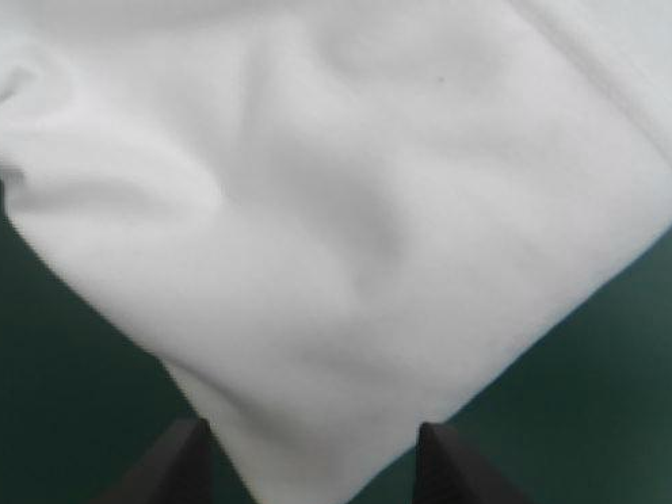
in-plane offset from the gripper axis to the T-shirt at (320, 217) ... 0.002 m right / 0.036 m up
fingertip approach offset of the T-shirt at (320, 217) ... 0.046 m
